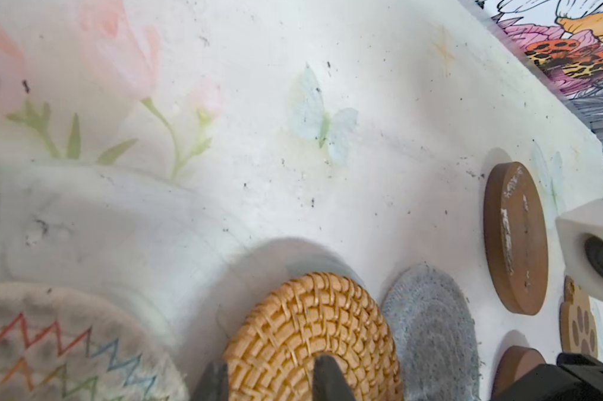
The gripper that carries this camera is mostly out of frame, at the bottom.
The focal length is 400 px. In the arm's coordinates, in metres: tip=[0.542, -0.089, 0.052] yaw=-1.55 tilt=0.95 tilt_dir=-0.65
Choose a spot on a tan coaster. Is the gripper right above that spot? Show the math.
Tan coaster: at (309, 324)
Going straight down, the gripper lands at: (188, 358)
Gap right in the image ≈ 0.044 m
Gap up in the image ≈ 0.005 m
Image right, in the arm's axes = (cos(yaw), sin(yaw)) = (cos(-1.55), sin(-1.55)) = (0.021, -1.000)
Image up, in the arm's axes = (-sin(yaw), cos(yaw)) = (1.000, 0.021)
Move = gap right × image right + gap up × image up = 0.044 × (0.021, -1.000) + 0.005 × (1.000, 0.021) = (0.006, -0.044) m
Goal = tip + move = (0.542, -0.089) + (0.006, -0.044) = (0.548, -0.133) m
Distance to move = √(0.006² + (-0.044)²) = 0.044 m
Lined up (within 0.02 m)? 0.044 ≥ 0.02, so no
